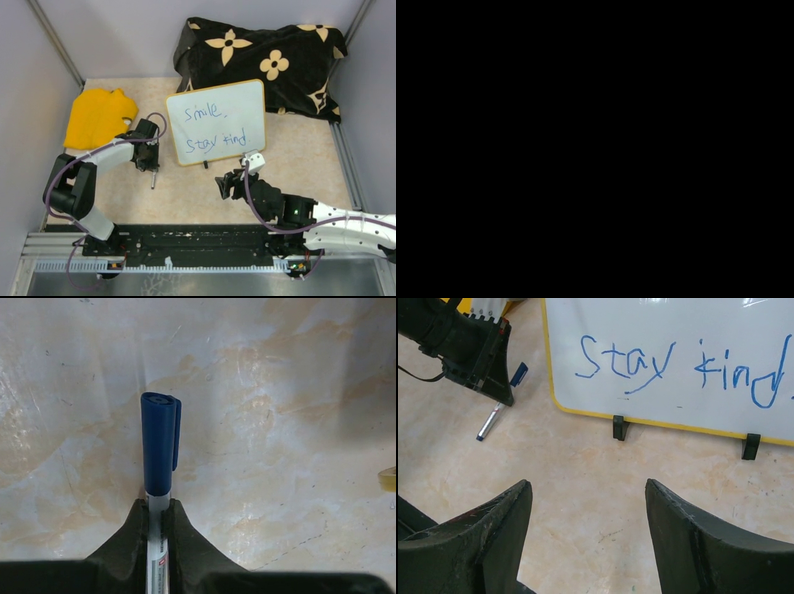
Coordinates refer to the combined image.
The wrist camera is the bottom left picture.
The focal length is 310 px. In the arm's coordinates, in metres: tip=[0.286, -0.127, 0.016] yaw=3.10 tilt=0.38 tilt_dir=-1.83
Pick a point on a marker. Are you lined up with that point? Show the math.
Marker: pixel (160, 446)
Where the gripper would land: (159, 507)
Error right in the picture: about -0.002 m
Error up in the picture: about 0.044 m
Picture right, in the arm's axes = (cos(yaw), sin(yaw)) = (cos(3.10), sin(3.10)) = (-0.999, 0.042)
Picture up, in the arm's axes = (-sin(yaw), cos(yaw)) = (-0.042, -0.999)
Move = error right * picture right + error up * picture up = -0.002 * (-0.999, 0.042) + 0.044 * (-0.042, -0.999) = (0.000, -0.044) m
Target = tip + move = (0.286, -0.127) + (0.000, -0.044) = (0.286, -0.171) m
Length of the move = sqrt(0.000^2 + (-0.044)^2) = 0.044 m
Lined up (within 0.02 m)? 0.044 >= 0.02, so no
